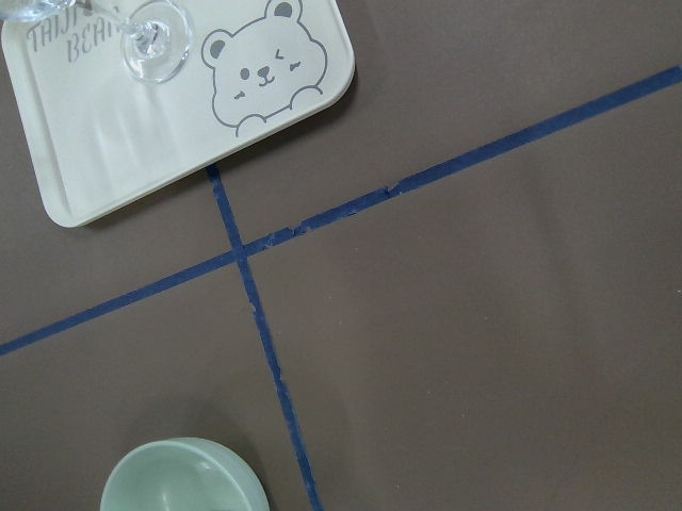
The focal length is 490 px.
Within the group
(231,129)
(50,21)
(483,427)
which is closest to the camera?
(483,427)

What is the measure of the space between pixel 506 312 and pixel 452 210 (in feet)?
0.257

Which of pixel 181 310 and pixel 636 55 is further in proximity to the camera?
pixel 181 310

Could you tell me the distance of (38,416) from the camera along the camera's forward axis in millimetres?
464

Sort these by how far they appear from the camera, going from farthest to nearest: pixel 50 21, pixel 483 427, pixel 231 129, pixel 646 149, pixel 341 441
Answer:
1. pixel 50 21
2. pixel 231 129
3. pixel 341 441
4. pixel 483 427
5. pixel 646 149

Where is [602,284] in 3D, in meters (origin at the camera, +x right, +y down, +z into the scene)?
(0.165, 0.020, 0.312)

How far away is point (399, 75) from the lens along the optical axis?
1.161 feet

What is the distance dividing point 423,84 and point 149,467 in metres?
0.356

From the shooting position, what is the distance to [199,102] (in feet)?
1.333

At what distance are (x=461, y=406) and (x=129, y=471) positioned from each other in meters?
0.252

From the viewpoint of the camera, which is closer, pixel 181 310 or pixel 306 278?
pixel 306 278

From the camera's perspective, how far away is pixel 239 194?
15.60 inches

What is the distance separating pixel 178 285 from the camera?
41.4 centimetres

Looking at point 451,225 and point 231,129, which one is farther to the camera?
point 231,129

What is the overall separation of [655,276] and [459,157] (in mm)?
143

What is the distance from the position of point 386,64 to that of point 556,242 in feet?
0.566

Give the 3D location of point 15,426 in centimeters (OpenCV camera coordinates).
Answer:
(-31.6, 16.7, 47.4)

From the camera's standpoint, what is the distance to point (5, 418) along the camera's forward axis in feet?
1.570

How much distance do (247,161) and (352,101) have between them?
9.6 centimetres

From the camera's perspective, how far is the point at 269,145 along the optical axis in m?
0.387

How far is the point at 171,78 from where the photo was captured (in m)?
0.416

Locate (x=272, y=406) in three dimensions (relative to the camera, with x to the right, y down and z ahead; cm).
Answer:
(-5.5, 11.9, 38.6)

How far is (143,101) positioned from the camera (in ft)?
1.395
